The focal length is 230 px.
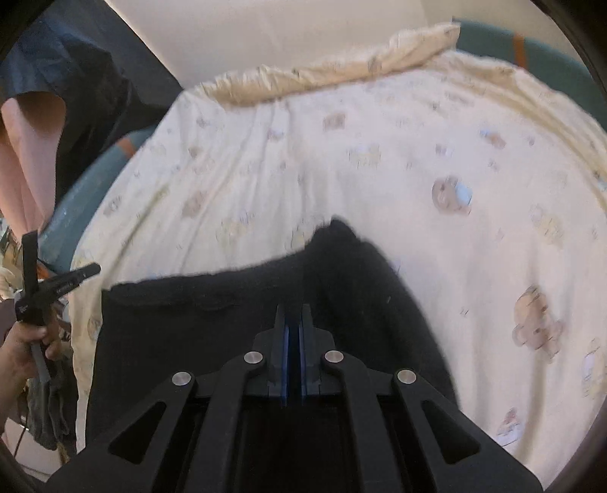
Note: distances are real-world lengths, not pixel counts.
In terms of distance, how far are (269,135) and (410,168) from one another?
0.32 metres

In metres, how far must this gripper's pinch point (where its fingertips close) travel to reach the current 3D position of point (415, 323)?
0.09

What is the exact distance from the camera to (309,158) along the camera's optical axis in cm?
34.7

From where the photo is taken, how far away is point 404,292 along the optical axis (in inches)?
6.43

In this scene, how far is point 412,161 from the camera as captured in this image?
0.26 meters

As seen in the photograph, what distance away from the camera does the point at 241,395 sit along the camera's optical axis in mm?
60

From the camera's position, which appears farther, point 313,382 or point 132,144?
point 132,144

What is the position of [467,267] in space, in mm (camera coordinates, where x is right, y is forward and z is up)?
(155, 169, -14)

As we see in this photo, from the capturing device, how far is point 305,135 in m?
0.40

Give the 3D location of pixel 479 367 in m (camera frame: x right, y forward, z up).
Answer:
(0.139, 0.120, -0.087)

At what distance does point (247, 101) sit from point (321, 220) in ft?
2.27

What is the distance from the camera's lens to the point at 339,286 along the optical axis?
174mm

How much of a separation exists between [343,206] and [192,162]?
0.43 meters

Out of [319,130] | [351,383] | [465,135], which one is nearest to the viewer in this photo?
[351,383]

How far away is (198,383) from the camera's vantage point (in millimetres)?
66

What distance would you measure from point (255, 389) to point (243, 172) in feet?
1.28

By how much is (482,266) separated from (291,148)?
349mm

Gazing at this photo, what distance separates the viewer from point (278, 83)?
2.029 ft

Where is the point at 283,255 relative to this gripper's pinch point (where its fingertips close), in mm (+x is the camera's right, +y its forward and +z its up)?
(-15, 125, 33)

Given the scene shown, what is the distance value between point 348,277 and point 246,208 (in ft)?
0.70

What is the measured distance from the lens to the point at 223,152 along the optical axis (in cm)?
48.5

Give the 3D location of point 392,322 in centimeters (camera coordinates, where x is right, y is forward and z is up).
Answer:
(6.8, 15.0, -4.9)

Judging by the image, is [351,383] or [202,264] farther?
[202,264]

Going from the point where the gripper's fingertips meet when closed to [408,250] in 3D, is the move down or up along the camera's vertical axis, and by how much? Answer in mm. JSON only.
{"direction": "up", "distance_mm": 38}

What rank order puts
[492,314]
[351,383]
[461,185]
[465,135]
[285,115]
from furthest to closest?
1. [285,115]
2. [465,135]
3. [461,185]
4. [492,314]
5. [351,383]

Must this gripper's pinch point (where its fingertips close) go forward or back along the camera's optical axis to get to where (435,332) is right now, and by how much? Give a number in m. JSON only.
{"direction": "forward", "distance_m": 0.026}
